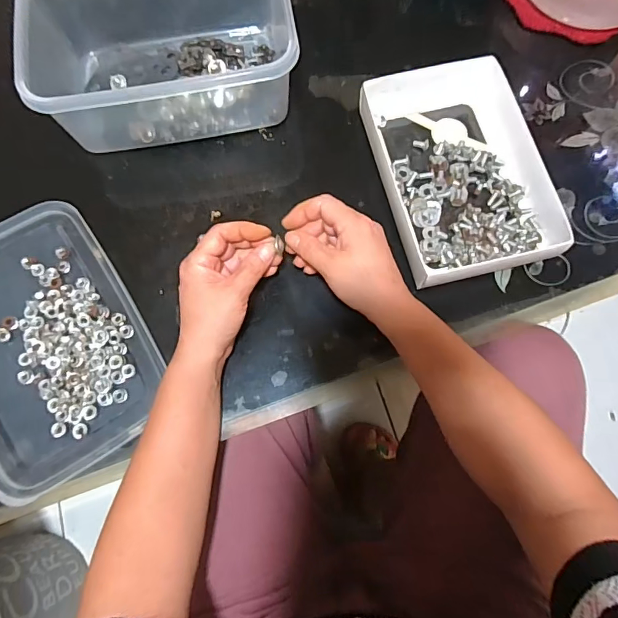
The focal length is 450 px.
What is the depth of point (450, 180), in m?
0.416
